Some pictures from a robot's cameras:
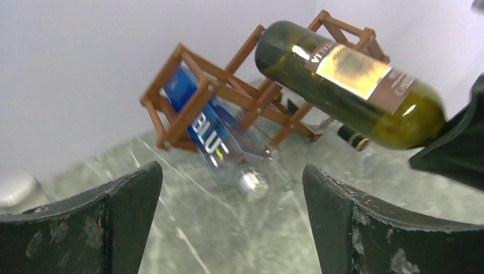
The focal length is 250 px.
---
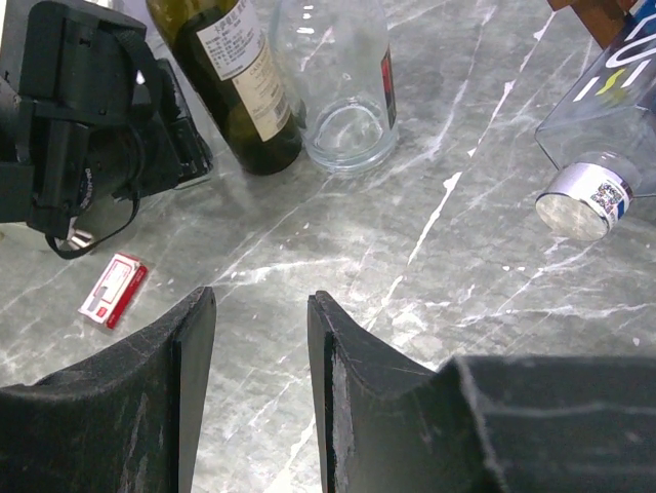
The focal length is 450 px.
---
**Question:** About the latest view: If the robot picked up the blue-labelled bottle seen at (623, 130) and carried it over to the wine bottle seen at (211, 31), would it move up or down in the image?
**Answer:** Up

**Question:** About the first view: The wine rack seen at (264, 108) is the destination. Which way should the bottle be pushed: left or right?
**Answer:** Left

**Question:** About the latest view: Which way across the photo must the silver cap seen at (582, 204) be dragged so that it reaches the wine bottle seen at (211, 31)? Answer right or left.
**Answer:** Left

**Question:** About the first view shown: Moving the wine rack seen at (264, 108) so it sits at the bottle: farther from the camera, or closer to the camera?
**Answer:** Closer

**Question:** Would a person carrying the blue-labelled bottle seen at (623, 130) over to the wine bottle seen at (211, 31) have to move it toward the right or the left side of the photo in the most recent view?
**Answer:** Left

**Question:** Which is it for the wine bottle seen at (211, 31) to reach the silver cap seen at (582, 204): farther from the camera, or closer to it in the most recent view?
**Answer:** Closer

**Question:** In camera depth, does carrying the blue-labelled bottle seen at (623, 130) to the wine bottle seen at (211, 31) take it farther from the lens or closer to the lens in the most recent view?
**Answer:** Farther

